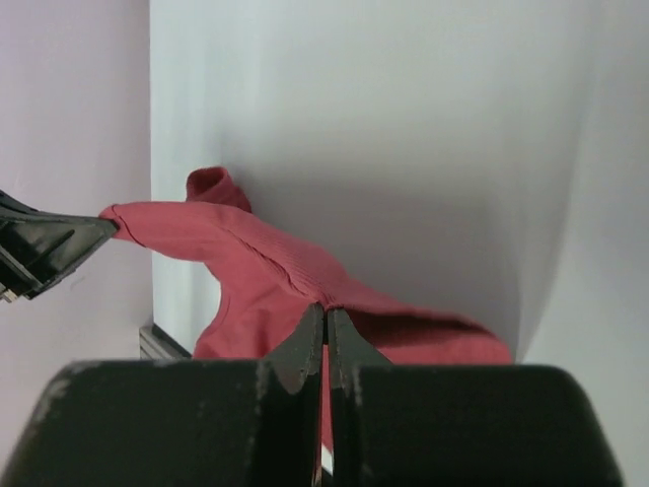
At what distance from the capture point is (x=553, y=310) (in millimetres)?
276

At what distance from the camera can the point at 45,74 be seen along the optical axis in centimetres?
64.3

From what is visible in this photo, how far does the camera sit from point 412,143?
34.0cm

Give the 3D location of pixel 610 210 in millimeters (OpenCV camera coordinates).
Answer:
(176, -18, 246)

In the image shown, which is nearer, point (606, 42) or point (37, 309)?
point (606, 42)

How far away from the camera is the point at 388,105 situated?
0.353 meters

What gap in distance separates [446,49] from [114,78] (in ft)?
2.138

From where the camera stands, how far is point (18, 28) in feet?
2.000

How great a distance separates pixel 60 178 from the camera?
0.686m

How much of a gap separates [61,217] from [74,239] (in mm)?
23

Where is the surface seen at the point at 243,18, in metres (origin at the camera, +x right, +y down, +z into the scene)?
(-0.110, -0.278, 0.492)

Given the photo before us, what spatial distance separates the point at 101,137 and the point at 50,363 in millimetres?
438

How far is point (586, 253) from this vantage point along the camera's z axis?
0.258 metres

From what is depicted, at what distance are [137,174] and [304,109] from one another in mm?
494

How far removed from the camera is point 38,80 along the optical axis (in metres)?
0.638

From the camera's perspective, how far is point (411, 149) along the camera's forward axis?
342 millimetres

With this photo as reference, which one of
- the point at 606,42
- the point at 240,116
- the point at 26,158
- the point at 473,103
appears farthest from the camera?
the point at 26,158

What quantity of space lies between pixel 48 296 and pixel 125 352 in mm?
200

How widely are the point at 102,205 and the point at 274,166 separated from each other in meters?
0.452

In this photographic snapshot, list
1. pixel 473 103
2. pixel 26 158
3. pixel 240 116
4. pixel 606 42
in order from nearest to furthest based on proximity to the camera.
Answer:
pixel 606 42 < pixel 473 103 < pixel 240 116 < pixel 26 158

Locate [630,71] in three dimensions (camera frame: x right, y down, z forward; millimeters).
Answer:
(177, -99, 231)

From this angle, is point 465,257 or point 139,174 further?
point 139,174

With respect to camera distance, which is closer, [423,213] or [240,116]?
[423,213]
